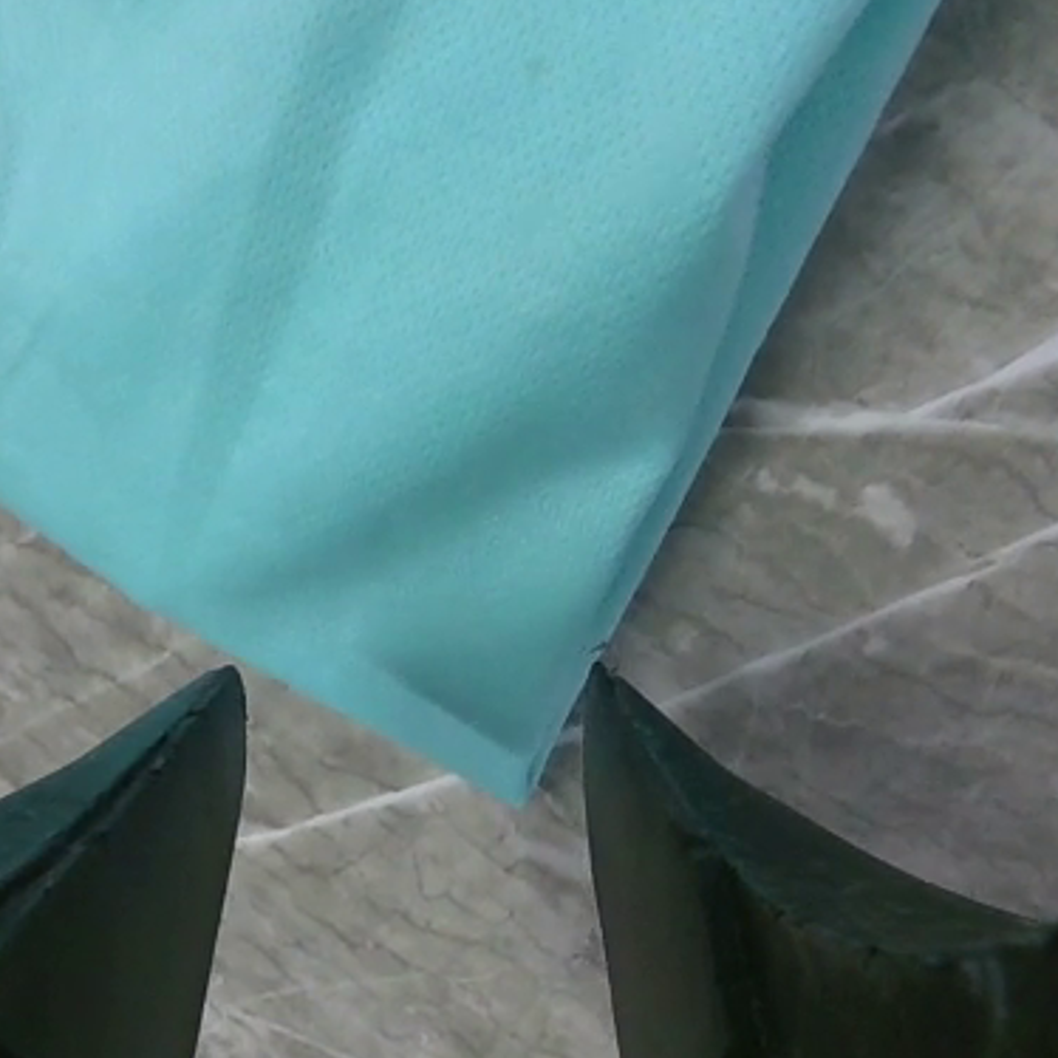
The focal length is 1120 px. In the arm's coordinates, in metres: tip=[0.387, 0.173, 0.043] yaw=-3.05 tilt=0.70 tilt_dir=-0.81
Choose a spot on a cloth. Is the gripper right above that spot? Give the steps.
Cloth: at (329, 247)
Spot straight below the gripper: (452, 663)
Gap right in the image: about -0.011 m
Gap up in the image: about 0.058 m
Image right, in the arm's axes = (cos(yaw), sin(yaw)) = (cos(-3.05), sin(-3.05)) = (-0.996, -0.091)
Image up, in the arm's axes = (-sin(yaw), cos(yaw)) = (0.091, -0.996)
Move = gap right * image right + gap up * image up = -0.011 * (-0.996, -0.091) + 0.058 * (0.091, -0.996) = (0.016, -0.057) m
Goal = tip + move = (0.387, 0.173) + (0.016, -0.057) = (0.403, 0.116) m
Distance to move = sqrt(0.016^2 + (-0.057)^2) = 0.059 m
Lined up (within 0.02 m)? 0.059 >= 0.02, so no
